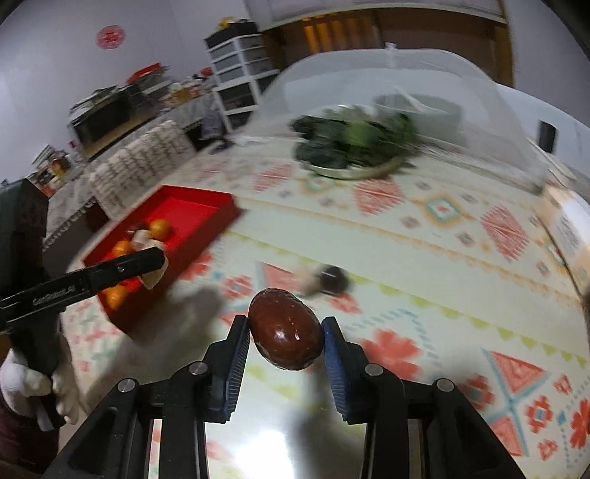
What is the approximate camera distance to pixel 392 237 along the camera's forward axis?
255 mm

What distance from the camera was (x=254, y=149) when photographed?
55.1cm

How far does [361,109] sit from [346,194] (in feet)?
1.038

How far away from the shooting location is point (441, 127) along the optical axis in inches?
13.22

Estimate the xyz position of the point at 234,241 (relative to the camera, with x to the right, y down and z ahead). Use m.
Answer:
(-0.078, 0.002, 0.310)

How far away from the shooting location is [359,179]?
354mm

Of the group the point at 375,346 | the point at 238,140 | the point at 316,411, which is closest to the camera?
the point at 316,411

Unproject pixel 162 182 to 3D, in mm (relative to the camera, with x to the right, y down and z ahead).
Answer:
(-350, -159, 571)

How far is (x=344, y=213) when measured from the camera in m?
0.302

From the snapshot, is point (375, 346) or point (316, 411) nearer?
point (316, 411)

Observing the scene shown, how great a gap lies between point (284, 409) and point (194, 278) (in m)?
0.188

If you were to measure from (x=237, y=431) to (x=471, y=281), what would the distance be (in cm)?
24.7

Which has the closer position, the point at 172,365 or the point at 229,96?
the point at 172,365

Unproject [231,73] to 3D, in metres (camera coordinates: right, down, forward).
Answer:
(-0.401, -1.115, 1.315)

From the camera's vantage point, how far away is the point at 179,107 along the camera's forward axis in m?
1.300

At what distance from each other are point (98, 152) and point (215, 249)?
1312 millimetres

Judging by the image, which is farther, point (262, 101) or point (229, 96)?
point (229, 96)

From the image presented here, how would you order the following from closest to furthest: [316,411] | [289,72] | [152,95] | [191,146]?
[316,411]
[289,72]
[191,146]
[152,95]

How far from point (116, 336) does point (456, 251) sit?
413 millimetres

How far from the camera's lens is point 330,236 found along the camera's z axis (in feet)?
0.908

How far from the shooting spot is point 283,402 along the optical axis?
0.509 feet

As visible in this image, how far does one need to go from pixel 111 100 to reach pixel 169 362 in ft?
5.022

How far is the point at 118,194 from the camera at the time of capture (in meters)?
0.647
